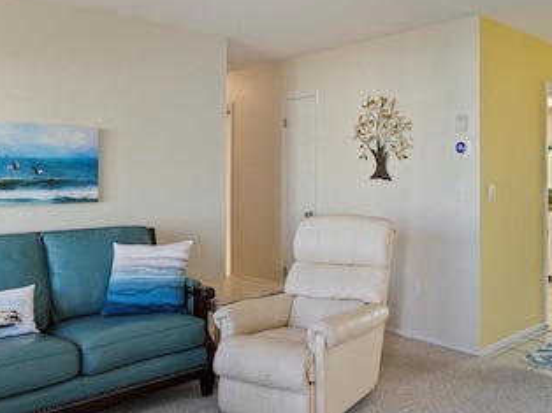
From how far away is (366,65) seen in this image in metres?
4.69

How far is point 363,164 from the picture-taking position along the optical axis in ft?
15.7

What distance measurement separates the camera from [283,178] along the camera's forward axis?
5.69 meters

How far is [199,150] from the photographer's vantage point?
15.2 feet

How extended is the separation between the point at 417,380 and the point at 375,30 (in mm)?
2741

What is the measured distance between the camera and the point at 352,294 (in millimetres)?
3422

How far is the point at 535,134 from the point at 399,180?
1254 mm

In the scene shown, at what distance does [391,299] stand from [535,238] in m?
1.37

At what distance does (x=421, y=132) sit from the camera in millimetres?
4247

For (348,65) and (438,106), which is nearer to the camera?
(438,106)

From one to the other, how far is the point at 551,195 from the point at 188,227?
15.2 feet

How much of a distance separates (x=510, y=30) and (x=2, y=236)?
3820 mm

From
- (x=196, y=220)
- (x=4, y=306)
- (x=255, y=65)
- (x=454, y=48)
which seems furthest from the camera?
(x=255, y=65)

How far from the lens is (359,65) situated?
476 cm

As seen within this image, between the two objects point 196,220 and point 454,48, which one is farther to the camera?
point 196,220

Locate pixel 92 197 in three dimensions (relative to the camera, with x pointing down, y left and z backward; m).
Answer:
(-0.08, 1.24, -4.15)

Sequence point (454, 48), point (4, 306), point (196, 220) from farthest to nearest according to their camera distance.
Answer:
point (196, 220) > point (454, 48) > point (4, 306)

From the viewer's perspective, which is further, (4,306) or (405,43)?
(405,43)

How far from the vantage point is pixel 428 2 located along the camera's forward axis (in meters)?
3.53

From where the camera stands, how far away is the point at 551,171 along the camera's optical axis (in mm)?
6832

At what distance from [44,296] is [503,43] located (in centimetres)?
364

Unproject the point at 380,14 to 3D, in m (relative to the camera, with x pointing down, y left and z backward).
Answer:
(-1.44, -0.79, -3.90)

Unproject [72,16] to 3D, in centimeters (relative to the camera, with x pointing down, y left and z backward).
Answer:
(-134, 137, -405)
